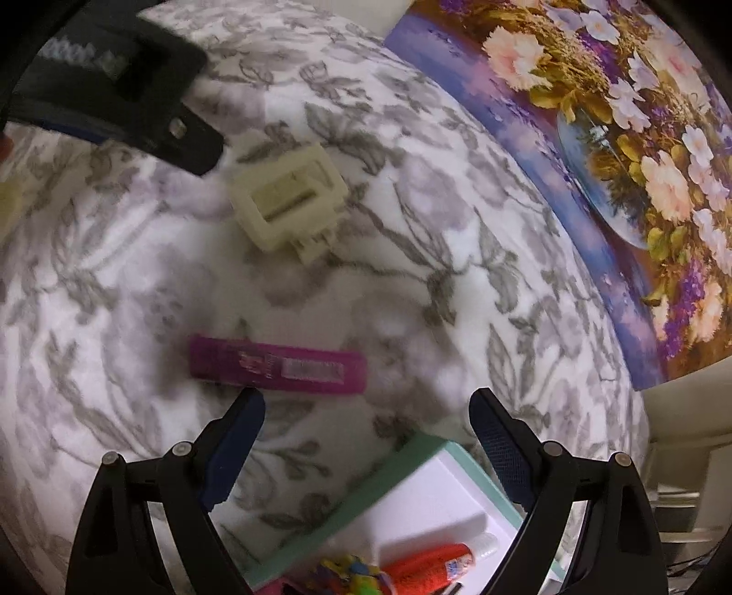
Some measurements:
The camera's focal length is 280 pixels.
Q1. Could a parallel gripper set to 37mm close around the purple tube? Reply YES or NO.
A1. YES.

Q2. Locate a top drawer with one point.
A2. The camera can't see the top drawer from here.

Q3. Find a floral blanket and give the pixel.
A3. [137, 284]

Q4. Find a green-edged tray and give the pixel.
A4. [403, 462]

